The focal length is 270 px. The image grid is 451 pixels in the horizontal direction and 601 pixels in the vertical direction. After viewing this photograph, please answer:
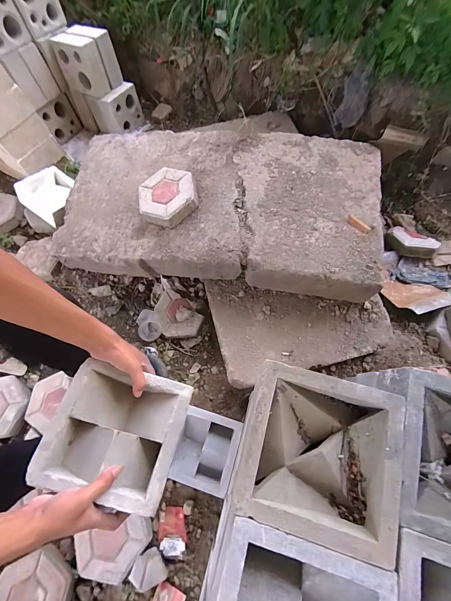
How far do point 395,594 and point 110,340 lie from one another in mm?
493

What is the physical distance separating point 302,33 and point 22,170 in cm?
138.0

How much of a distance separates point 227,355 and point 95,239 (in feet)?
2.120

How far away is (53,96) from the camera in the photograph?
1320 mm

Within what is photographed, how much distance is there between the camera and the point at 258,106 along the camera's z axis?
1.407m

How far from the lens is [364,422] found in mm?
393

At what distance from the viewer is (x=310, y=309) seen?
3.193ft

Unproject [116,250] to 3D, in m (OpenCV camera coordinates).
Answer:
(-0.389, -0.178, 0.980)

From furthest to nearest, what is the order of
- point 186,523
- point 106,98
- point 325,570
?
1. point 106,98
2. point 186,523
3. point 325,570

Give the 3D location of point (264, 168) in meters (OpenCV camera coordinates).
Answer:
(0.143, -0.477, 0.990)

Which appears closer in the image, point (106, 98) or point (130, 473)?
point (130, 473)

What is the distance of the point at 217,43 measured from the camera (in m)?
1.268

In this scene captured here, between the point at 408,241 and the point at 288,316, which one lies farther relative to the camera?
the point at 408,241

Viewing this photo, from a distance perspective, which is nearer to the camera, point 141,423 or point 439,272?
point 141,423

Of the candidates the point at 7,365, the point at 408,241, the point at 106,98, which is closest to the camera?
the point at 7,365

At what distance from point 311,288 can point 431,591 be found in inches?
27.51

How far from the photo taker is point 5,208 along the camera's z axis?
1253mm

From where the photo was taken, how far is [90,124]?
149.7 centimetres

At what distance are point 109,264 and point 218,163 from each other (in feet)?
1.819

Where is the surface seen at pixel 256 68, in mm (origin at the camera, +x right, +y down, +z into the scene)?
(143, -1063, 1254)

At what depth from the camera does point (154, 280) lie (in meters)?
1.159

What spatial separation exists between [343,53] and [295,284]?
1.144 meters

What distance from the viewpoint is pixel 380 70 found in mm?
1134
